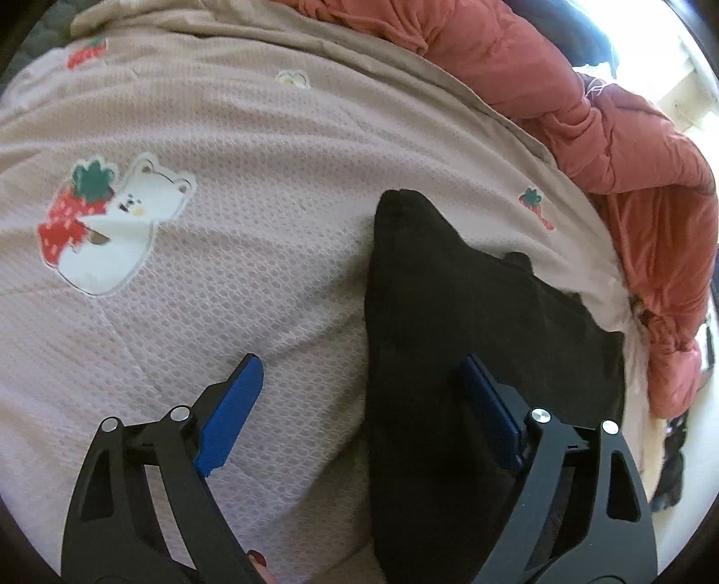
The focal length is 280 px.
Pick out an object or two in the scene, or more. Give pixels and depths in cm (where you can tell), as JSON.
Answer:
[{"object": "small black garment", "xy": [454, 341], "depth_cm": 11.9}, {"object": "strawberry", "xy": [66, 217]}, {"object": "pink waffle-knit blanket", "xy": [252, 251], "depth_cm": 12.5}, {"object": "rust-red quilted jacket", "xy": [597, 117]}]

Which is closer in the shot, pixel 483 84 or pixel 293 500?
pixel 293 500

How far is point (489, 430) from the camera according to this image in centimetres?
7.8

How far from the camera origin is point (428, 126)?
238mm

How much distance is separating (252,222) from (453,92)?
307 mm

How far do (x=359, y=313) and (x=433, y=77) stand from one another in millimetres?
304

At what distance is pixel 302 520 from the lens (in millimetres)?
84

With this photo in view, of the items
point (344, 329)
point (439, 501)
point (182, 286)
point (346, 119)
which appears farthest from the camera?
point (346, 119)

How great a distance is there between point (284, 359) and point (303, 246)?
57 millimetres

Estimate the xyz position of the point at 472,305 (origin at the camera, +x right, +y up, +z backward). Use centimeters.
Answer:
(5.9, -1.0, -13.6)

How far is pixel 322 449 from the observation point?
104mm

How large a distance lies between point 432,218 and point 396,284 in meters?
0.045

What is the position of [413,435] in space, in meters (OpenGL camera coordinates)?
(0.022, -0.060, -0.099)

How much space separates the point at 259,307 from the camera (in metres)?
0.117

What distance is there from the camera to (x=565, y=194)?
339mm

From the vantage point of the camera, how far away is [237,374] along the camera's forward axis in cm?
8.9

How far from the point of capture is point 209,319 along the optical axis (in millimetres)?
105

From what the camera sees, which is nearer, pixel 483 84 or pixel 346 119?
pixel 346 119
